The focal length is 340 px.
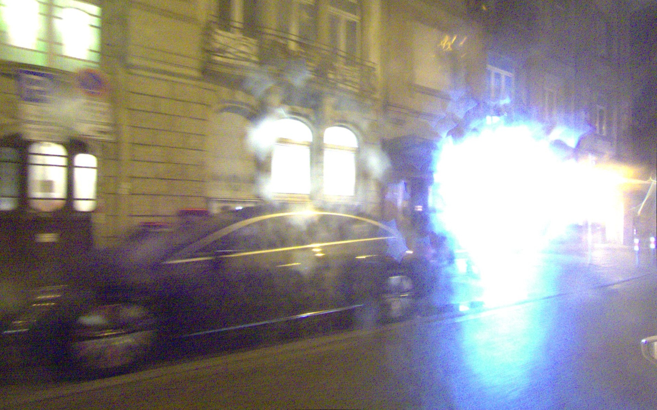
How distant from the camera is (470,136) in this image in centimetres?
1135

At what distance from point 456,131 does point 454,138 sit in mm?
308

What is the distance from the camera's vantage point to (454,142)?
35.8ft

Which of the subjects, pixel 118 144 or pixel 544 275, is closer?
pixel 118 144

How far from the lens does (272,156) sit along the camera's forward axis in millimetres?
8082

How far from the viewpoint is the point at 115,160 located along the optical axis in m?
6.37

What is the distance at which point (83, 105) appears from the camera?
4649 mm

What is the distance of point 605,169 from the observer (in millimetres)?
13901

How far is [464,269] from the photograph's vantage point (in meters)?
8.41

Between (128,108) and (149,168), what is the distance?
113 cm

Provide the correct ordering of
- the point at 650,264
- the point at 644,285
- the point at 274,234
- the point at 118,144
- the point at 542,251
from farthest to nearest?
the point at 542,251
the point at 650,264
the point at 644,285
the point at 118,144
the point at 274,234

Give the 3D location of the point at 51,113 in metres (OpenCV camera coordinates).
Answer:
(-3.77, -1.22, 4.55)

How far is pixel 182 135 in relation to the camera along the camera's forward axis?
6.87 meters

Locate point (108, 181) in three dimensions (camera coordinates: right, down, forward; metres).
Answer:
(-4.19, -0.47, 6.33)

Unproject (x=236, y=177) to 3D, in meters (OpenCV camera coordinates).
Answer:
(-2.15, -0.66, 7.67)

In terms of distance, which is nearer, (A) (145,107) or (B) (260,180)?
(A) (145,107)

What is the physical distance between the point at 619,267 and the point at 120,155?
12714mm

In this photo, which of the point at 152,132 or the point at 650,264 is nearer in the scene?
the point at 152,132

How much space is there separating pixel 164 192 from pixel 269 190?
2194 millimetres

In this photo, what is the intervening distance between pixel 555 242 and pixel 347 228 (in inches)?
512

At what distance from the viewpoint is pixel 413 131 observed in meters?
10.1

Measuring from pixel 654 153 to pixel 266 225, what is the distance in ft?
141

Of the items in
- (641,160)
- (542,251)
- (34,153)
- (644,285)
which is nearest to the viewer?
(34,153)
